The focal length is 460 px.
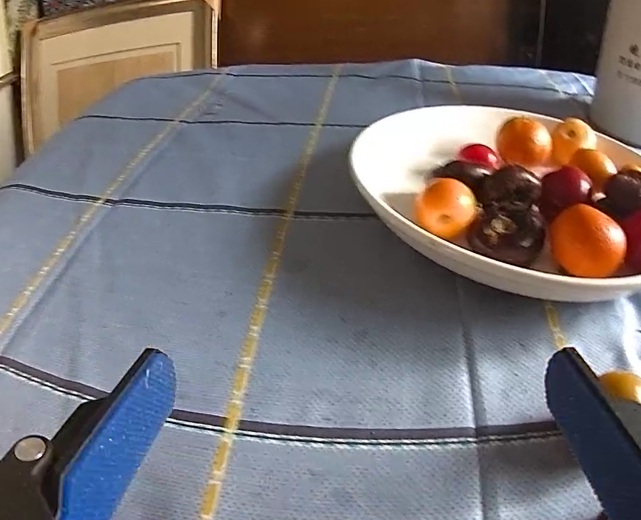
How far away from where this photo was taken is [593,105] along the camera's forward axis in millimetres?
452

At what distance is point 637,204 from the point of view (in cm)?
22.8

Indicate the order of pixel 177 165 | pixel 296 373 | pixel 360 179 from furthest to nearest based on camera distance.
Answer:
pixel 177 165
pixel 360 179
pixel 296 373

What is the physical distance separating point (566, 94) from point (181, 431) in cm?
60.4

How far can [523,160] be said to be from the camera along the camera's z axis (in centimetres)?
32.9

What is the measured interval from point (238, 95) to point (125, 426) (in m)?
0.498

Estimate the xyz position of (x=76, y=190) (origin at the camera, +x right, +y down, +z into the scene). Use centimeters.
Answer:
(-21.0, -5.5, 34.7)

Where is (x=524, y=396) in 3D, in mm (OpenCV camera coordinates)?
(92, 64, 187)

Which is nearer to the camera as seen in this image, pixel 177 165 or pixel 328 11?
pixel 177 165

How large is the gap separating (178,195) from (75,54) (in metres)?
1.091

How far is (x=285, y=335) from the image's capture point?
8.87 inches

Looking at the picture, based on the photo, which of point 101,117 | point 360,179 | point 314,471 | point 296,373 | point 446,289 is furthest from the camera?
point 101,117

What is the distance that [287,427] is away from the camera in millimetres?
184

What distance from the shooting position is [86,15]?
3.386 ft

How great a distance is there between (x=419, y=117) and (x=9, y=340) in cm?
34.8

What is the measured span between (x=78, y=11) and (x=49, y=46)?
133 millimetres

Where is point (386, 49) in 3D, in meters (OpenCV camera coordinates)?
(0.169, -0.556, 1.102)

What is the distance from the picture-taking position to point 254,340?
8.80 inches

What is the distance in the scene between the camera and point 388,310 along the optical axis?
0.236m

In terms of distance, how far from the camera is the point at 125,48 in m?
1.071

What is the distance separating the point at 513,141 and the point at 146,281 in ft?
0.934

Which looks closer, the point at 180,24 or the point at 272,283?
the point at 272,283

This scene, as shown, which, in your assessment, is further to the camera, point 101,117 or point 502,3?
point 502,3
